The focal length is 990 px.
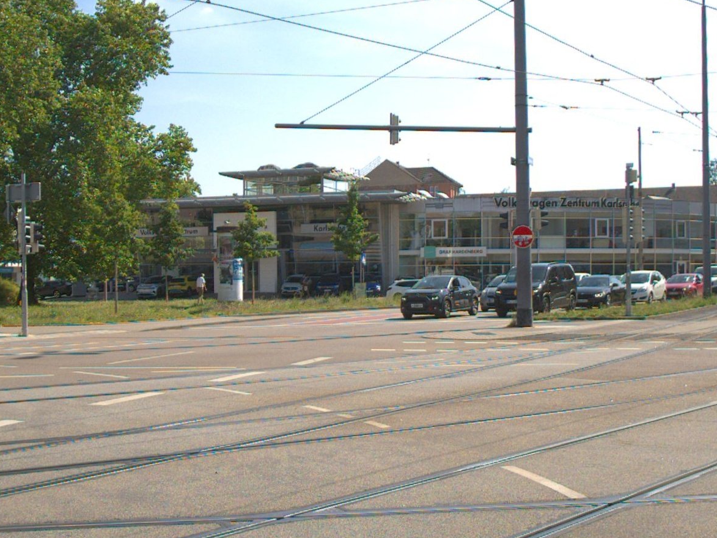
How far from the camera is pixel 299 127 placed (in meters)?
31.6

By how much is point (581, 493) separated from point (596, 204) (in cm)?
7420

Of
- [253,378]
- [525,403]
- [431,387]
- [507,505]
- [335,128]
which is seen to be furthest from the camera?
[335,128]

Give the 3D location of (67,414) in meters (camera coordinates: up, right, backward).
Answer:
(-1.59, -3.36, -11.21)

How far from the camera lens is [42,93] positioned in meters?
45.8

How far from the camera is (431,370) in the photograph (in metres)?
16.1

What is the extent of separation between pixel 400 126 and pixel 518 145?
3.71 metres

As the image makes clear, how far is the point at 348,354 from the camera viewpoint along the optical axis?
19.3m

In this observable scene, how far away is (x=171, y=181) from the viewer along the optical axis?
181ft

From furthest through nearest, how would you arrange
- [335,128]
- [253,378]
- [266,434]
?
[335,128]
[253,378]
[266,434]

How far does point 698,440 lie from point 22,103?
155ft

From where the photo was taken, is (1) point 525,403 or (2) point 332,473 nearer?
(2) point 332,473

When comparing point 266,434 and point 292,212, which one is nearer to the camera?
point 266,434

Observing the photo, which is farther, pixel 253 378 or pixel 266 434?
pixel 253 378

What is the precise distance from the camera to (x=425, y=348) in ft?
68.8

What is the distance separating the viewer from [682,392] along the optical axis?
1300 centimetres

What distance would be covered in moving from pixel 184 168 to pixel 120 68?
749 cm

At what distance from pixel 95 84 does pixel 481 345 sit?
1530 inches

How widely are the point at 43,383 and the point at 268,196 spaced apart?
6349cm

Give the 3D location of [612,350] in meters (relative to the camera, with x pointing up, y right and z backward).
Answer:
(-1.55, 5.03, -19.90)

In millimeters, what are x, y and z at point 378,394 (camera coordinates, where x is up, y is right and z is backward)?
(-1579, 261, -13060)

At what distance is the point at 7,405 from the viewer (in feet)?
40.0

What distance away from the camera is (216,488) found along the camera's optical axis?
727cm
